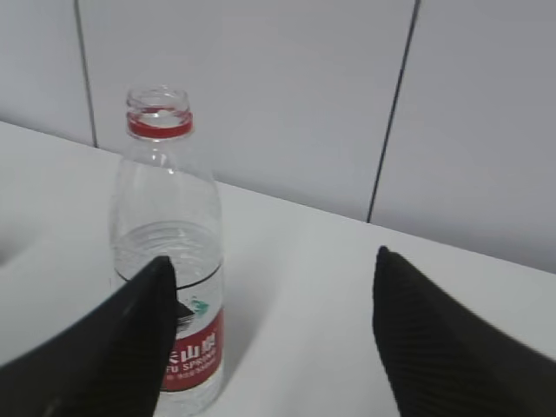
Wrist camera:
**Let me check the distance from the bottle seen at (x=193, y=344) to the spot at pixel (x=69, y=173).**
roughly 39.3 cm

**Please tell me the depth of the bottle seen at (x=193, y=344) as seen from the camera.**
roughly 26.1 cm

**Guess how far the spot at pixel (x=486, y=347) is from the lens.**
roughly 7.4 cm

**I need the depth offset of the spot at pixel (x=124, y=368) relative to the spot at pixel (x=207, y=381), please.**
roughly -20.8 cm

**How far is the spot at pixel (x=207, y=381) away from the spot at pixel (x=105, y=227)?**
roughly 25.3 cm

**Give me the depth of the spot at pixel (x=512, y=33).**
roughly 40.0 cm

